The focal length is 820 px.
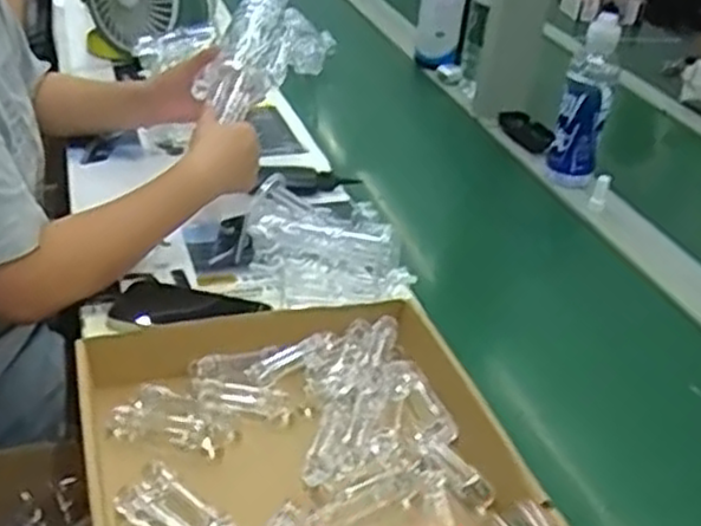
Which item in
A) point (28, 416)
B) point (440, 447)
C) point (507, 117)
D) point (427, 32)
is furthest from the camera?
point (427, 32)

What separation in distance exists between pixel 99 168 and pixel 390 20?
73.5 centimetres

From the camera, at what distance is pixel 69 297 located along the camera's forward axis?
0.829m

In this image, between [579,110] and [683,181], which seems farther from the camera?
[683,181]

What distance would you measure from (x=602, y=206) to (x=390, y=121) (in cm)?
56.8

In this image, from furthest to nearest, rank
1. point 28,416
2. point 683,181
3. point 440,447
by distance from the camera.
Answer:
1. point 683,181
2. point 28,416
3. point 440,447

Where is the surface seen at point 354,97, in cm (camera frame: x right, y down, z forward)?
(0.7, -31.3, 155.9)

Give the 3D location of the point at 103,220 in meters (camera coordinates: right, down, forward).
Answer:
(-0.248, -0.043, 0.829)

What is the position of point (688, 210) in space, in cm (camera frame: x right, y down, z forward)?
(101.5, -15.6, 246.6)

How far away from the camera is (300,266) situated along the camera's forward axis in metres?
0.797

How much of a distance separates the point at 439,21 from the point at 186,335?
98.9cm

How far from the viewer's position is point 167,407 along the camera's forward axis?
687 mm

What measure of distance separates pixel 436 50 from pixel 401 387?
972 mm

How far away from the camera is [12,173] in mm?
757

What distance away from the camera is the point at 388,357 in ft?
2.462

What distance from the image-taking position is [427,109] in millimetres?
1579

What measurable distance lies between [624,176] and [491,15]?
5.145 ft

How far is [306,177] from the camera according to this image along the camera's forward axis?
3.453 ft

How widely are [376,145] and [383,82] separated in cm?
12.1

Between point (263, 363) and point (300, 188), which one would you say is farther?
point (300, 188)

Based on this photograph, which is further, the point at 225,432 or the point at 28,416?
the point at 28,416

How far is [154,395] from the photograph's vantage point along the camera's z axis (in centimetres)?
69.0

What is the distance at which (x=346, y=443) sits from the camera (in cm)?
66.7
